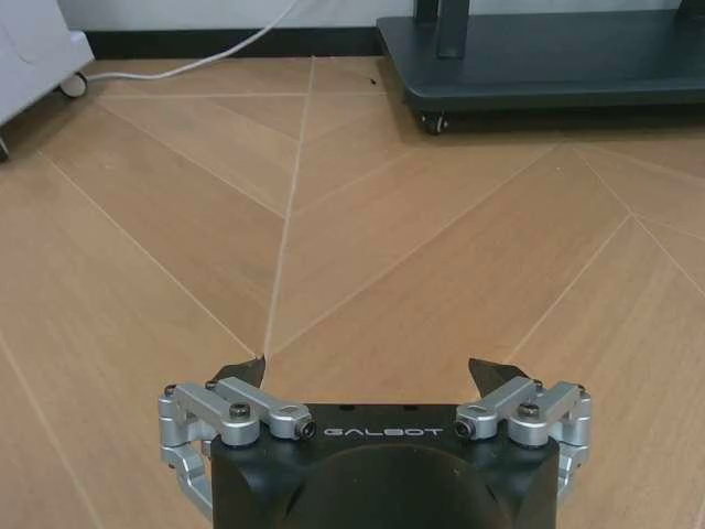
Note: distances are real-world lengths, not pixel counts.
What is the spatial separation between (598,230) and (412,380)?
10.02 inches

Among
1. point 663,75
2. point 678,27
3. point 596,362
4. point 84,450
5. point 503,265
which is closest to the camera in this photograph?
point 84,450

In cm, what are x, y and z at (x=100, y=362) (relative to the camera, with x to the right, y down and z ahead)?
(-18.1, 7.3, 27.4)

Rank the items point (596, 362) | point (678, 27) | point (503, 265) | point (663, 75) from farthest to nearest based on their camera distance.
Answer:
point (678, 27) > point (663, 75) > point (503, 265) > point (596, 362)

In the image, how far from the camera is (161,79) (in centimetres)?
66.0

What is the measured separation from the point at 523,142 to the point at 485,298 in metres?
0.28

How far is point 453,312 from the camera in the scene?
30.2 cm

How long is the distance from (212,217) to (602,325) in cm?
36.3

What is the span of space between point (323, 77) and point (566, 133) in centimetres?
39.8

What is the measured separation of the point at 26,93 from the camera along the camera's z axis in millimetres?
456

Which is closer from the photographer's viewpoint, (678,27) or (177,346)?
(177,346)

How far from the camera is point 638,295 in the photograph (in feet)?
1.02

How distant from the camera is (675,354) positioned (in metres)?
0.27

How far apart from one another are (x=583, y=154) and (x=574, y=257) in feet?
0.65

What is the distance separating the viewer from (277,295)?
31.5cm

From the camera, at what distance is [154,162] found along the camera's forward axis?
1.513ft

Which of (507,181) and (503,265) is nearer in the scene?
(503,265)

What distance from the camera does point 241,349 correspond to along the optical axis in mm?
280

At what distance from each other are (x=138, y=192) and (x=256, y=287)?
0.675ft

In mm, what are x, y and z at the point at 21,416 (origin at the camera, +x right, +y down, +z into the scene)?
(-215, 101, 246)

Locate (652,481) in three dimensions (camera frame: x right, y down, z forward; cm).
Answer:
(17.7, 12.7, 21.8)

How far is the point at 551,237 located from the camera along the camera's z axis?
361mm

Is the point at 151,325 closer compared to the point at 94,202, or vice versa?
the point at 151,325
